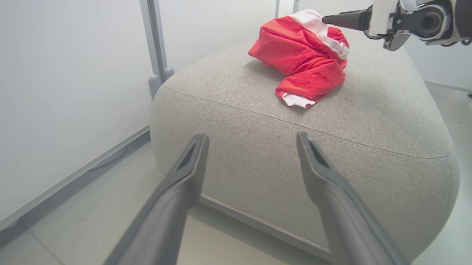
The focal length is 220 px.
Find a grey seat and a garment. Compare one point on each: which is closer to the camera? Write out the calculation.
Grey seat: pixel (373, 131), depth ≈ 31.2 cm
Garment: pixel (301, 55), depth ≈ 36.2 cm
Compare the depths: 31.2 < 36.2
Answer: grey seat
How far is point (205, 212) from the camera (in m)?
0.57
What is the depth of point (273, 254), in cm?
49.6
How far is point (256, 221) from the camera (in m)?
0.43
